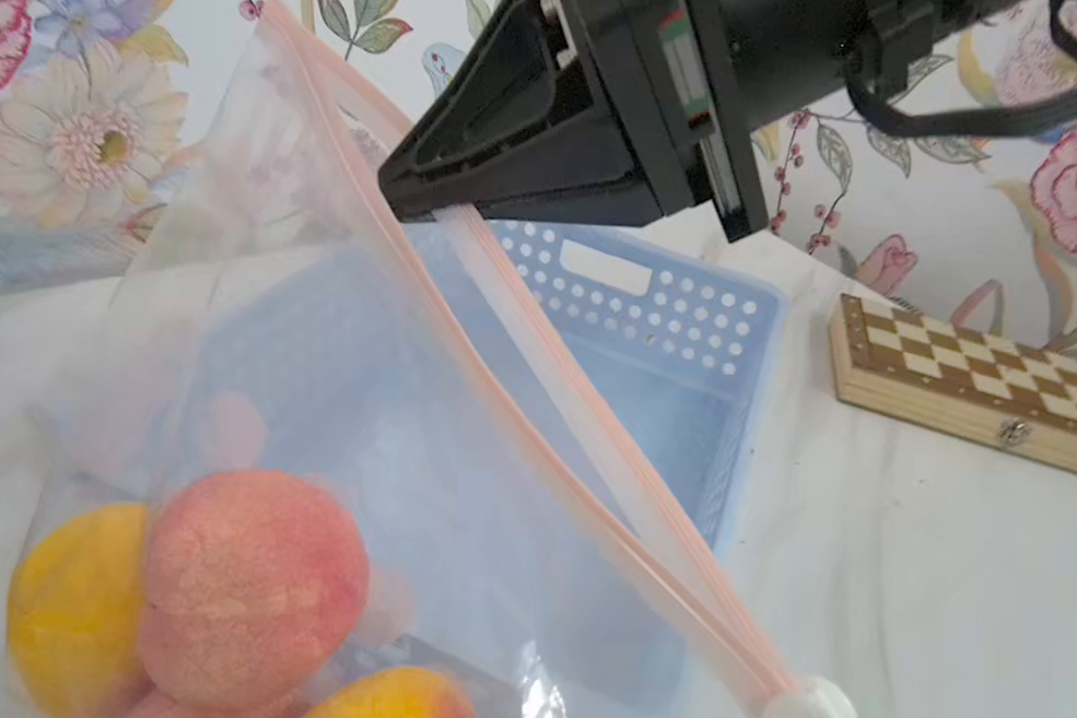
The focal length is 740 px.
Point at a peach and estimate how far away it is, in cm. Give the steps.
Location: (253, 575)
Endpoints: (144, 583), (366, 598)
Apparent span = sqrt((366 - 144)**2 + (598 - 583)**2) = 223 px
Real span ~ 5.6 cm
Depth = focal length * real span / apparent span = 740 * 5.6 / 223 = 18.6 cm
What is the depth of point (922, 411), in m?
0.54
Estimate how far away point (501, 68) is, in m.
0.20
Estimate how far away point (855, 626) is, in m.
0.38
